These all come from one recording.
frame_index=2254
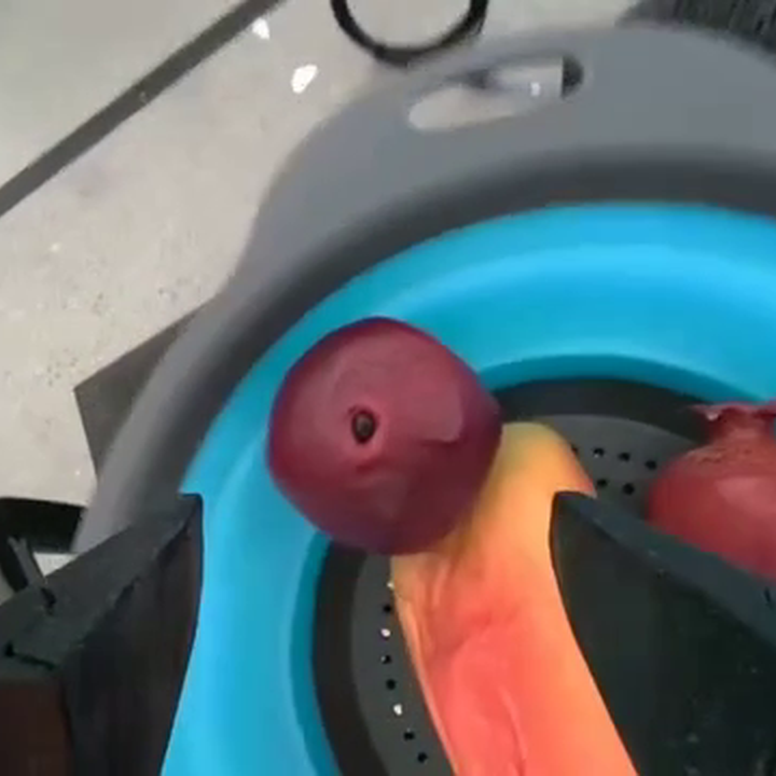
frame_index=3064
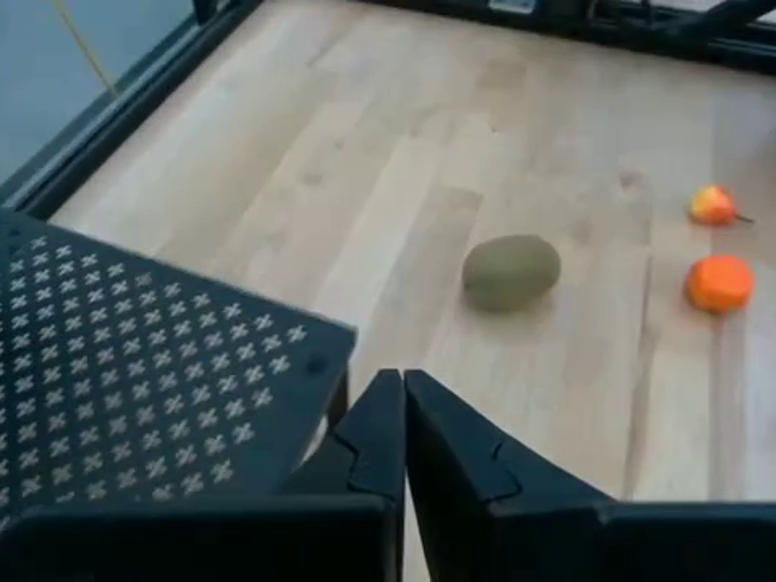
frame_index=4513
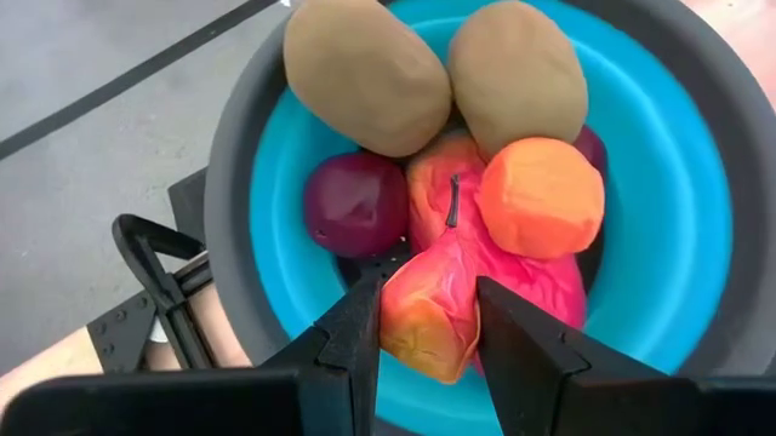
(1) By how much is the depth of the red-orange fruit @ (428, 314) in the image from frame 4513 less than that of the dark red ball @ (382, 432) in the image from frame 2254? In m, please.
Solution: 0.034
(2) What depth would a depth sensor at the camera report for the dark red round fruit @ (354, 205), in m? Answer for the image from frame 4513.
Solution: 0.157
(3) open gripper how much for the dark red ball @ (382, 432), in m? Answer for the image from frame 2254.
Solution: 0.043
